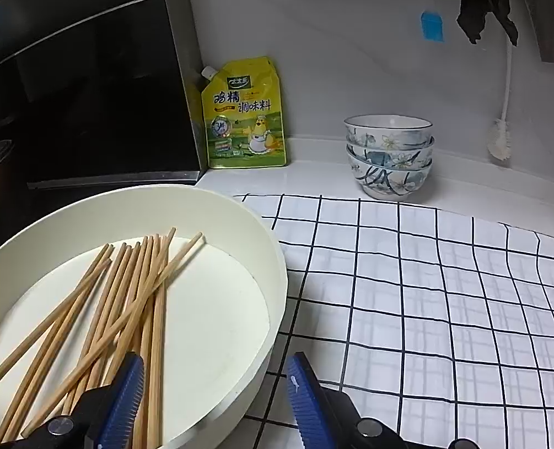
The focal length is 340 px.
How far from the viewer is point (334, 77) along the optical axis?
0.482 metres

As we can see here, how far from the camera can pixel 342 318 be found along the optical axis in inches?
10.88

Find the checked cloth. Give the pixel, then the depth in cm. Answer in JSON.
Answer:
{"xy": [461, 321], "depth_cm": 26.8}

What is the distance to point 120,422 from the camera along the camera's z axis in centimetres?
7.3

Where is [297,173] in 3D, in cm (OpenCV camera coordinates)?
(3.3, -7.9, 52.0)

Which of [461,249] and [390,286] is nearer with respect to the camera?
[390,286]

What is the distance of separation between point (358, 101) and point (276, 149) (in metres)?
0.153

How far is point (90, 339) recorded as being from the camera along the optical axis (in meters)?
0.226

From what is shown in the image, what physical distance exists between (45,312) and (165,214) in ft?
0.511

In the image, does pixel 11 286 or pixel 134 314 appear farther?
pixel 11 286

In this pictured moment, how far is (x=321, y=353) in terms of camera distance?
24.8 cm

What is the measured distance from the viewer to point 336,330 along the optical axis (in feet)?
0.875

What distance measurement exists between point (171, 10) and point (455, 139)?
45.7 cm

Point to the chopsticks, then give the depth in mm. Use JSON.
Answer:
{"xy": [113, 315], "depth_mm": 246}

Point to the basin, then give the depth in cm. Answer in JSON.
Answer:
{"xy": [269, 250], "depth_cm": 24.3}

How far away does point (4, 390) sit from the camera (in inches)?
7.16

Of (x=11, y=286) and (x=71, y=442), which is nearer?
(x=71, y=442)

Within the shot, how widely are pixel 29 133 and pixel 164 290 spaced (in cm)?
53.2

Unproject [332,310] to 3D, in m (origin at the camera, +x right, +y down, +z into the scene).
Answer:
(0.050, 0.072, 0.285)

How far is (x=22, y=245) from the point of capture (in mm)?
276
